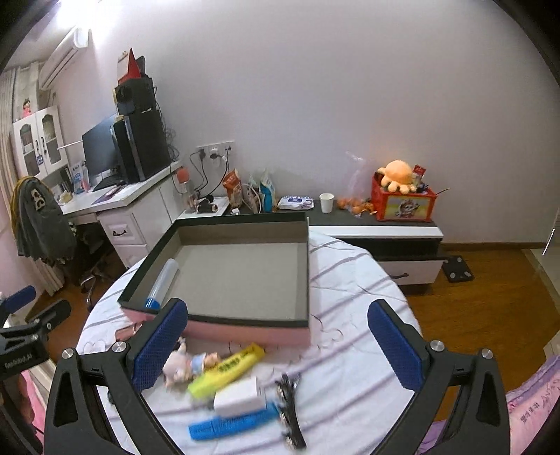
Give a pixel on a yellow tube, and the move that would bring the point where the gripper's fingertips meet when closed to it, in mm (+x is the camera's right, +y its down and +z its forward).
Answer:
(228,368), offset (-55, 108, 80)

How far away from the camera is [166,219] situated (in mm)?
1093

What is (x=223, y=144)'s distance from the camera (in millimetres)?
1117

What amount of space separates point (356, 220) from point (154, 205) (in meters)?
1.034

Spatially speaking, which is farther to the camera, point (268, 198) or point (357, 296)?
point (268, 198)

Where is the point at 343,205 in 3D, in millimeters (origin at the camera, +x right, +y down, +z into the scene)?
(358, -182, 1111)

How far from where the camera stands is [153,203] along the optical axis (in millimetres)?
984

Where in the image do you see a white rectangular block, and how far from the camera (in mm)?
[238,397], 169 mm

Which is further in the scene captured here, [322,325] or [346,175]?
[346,175]

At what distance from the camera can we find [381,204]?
962 mm

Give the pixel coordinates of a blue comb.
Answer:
(231, 425)

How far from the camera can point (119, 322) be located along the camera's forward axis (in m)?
0.281

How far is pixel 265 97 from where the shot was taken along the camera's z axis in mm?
940

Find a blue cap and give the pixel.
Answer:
(153,304)

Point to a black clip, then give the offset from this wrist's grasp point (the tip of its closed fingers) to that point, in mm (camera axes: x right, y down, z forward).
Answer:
(291, 413), offset (14, 138, 36)

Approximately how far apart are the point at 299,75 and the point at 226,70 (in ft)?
1.261

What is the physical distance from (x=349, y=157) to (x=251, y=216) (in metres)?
0.862

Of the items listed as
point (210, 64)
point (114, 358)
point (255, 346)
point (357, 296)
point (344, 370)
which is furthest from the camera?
point (210, 64)

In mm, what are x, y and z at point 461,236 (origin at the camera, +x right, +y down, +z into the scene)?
(1375, -29, 1165)

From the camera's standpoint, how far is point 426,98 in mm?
758

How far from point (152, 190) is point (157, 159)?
198 millimetres

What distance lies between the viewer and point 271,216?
1.335 ft
